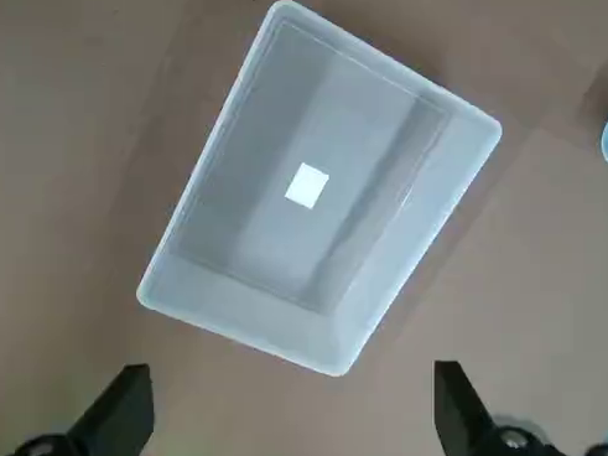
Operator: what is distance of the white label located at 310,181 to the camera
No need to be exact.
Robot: 0.56 m
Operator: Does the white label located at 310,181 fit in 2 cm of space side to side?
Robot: no
